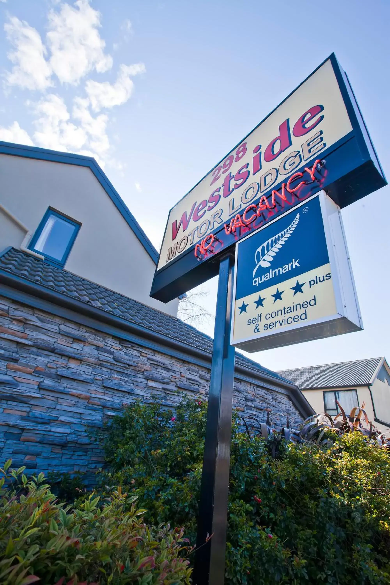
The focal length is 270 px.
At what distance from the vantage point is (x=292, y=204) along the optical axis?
275cm

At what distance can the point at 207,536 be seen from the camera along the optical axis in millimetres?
2066

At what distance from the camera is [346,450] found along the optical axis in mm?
3547

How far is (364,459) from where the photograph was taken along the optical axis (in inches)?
129

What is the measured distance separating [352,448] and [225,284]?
2.71 metres

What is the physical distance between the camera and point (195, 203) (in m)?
4.62

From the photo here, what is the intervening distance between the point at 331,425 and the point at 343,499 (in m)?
2.23

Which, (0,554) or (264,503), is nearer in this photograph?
(0,554)

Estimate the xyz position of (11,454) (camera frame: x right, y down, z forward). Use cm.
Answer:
(-276, 243, 405)

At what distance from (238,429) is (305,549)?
252 cm

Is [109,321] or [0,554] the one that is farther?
[109,321]

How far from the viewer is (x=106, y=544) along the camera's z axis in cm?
116

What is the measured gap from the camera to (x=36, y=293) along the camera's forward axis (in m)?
4.88

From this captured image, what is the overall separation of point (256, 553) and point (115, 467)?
7.47 ft

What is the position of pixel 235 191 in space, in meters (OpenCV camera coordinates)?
(0.56, -1.41, 3.77)

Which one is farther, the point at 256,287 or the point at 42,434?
the point at 42,434

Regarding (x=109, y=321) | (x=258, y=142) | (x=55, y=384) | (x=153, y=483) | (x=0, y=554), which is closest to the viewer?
(x=0, y=554)

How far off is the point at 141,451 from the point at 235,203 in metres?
3.74

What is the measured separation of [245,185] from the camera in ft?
12.0

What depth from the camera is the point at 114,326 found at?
18.7 ft

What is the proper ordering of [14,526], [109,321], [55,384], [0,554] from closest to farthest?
[0,554] < [14,526] < [55,384] < [109,321]

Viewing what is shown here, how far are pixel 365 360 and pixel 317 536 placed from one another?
81.9 ft

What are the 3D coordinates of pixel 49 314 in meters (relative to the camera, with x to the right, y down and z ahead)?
(-2.72, 0.41, 5.03)
